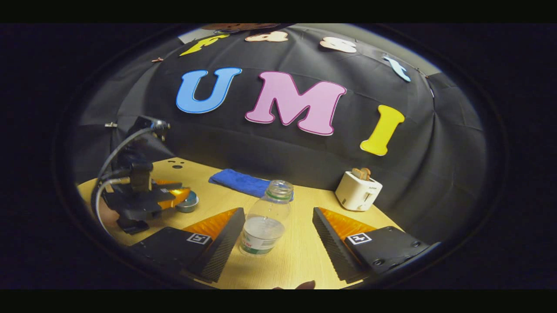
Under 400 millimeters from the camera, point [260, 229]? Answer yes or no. Yes.
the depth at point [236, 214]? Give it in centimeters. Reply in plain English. Point [236, 214] sits 12.5 centimeters from the camera.
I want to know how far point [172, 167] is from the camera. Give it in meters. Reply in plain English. Point [172, 167] sits 0.516 meters from the camera.
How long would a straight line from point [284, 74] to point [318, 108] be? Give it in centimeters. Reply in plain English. The direct distance between point [284, 74] and point [318, 108] works out to 22.4 centimeters.
